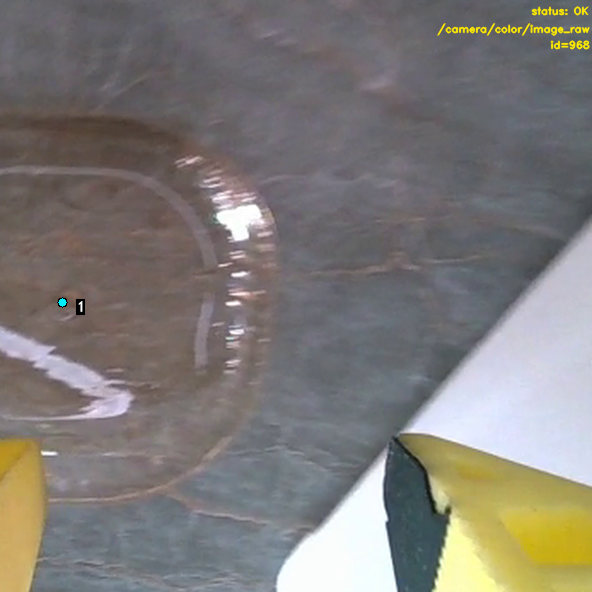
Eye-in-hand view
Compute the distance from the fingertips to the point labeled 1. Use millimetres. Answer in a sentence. The straight-line distance between the gripper tips and the point labeled 1 is 159 mm.
